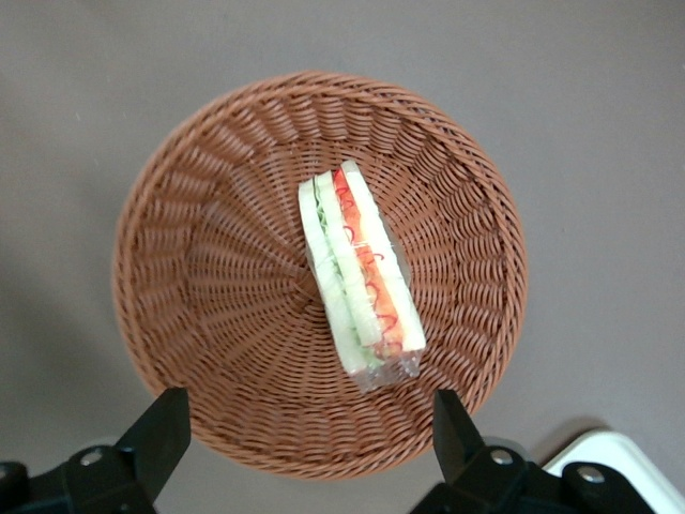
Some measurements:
Query: Approach-axis distance from fingertips to the round reddish-brown wicker basket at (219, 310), please. Report lengths in cm. Digits only.
Result: 17
Query: How far must I translate sideways so my jaws align with the round reddish-brown wicker basket? Report lengths in cm. Digits only. Count right as positive.
Result: -9
